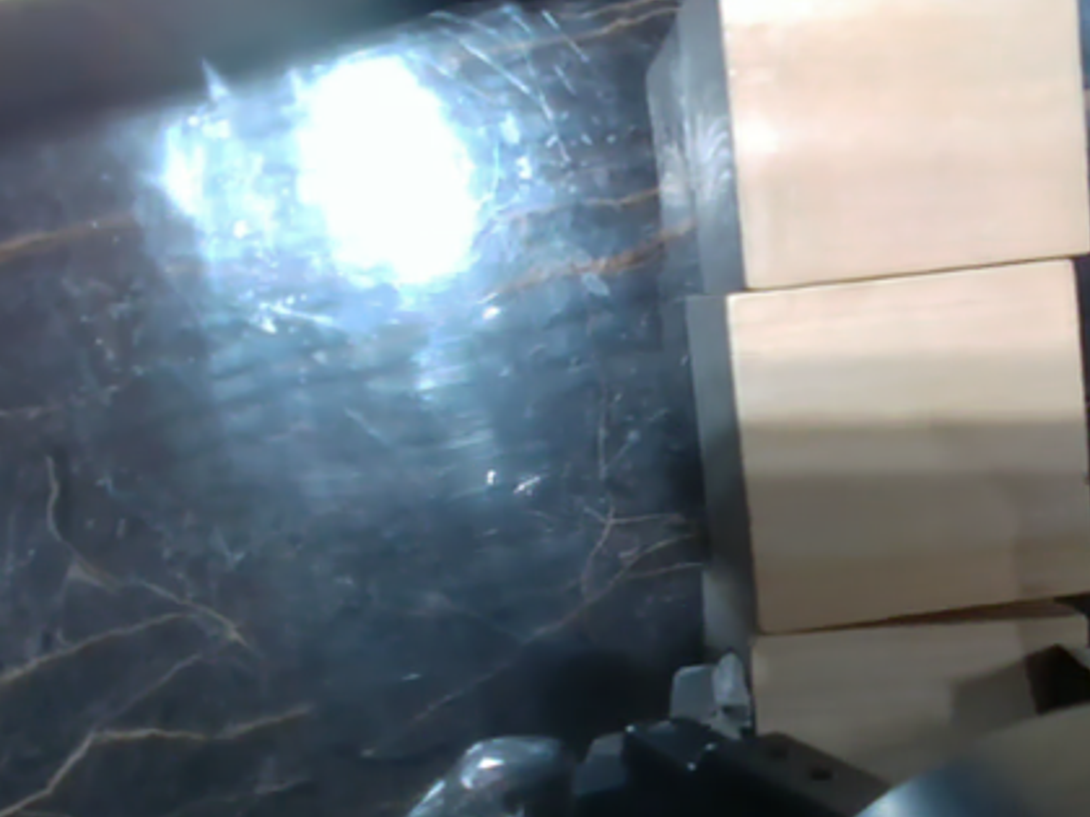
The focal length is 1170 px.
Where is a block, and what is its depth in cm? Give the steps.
Pixel: (891, 390)
Edge pixels: (876, 282), (910, 612)
Size in pixels = √((910 - 876)² + (612 - 282)²) = 332 px
Actual size ≈ 5.7 cm
Depth = focal length · actual size / size in pixels = 1170 · 5.7 / 332 = 20.1 cm
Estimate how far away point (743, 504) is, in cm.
20.0
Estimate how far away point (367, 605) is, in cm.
24.7
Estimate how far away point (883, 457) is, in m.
0.198
